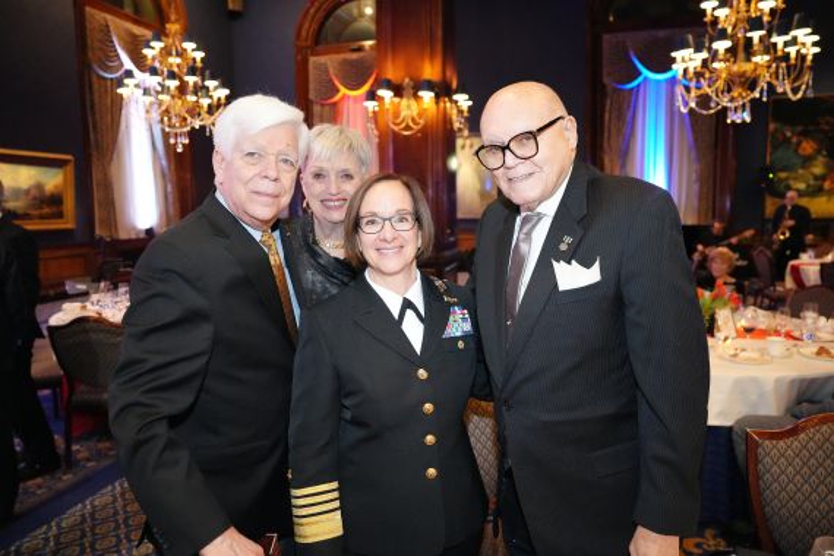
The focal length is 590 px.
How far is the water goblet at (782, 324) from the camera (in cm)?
402.3
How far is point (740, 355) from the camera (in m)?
3.357
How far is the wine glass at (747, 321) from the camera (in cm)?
409.8
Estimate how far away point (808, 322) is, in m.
3.953
